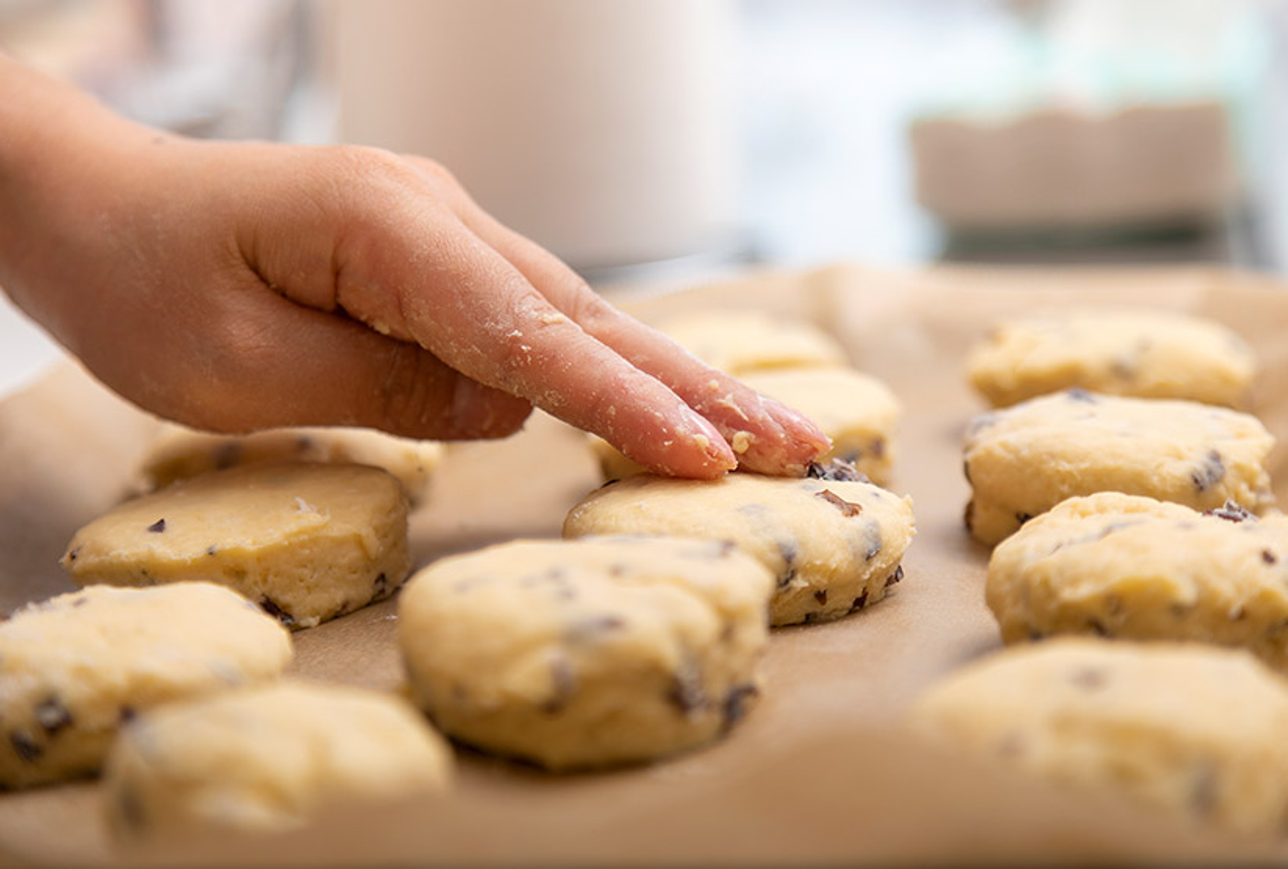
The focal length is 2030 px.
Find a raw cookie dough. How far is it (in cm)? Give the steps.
Pixel: (586, 647)
Opposite edges: (402, 654), (765, 638)
Size in pixels = √((765 - 402)² + (654 - 638)²) = 363 px
Real size ≈ 5.9 cm
Distance from the camera = focal length × real size / size in pixels = 2030 × 5.9 / 363 = 33.0 cm
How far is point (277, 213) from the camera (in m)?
0.42
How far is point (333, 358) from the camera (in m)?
0.43
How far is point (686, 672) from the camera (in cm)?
33.1
